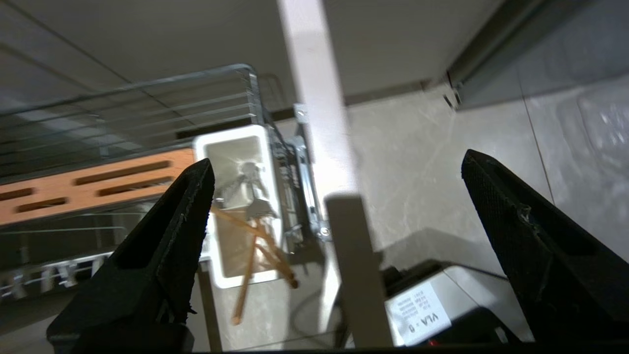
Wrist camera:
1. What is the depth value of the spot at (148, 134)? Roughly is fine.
~55 centimetres.
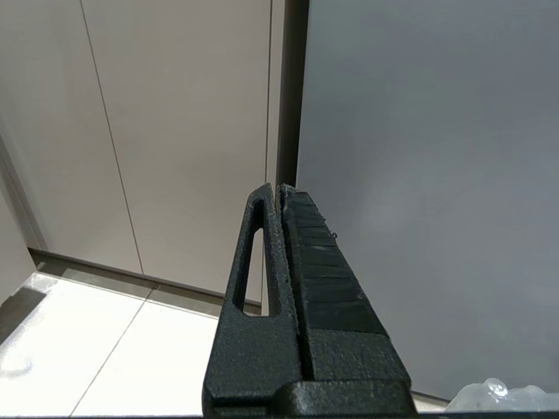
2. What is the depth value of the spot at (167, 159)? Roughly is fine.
~72 centimetres.
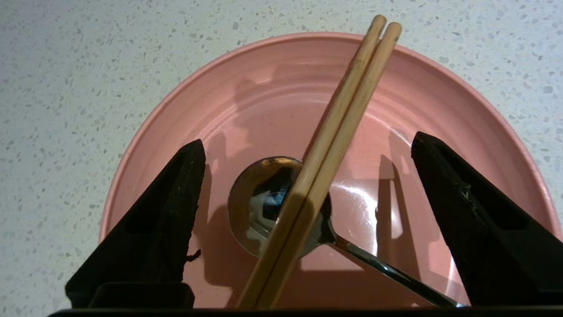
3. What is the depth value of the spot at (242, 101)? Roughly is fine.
~16 centimetres.
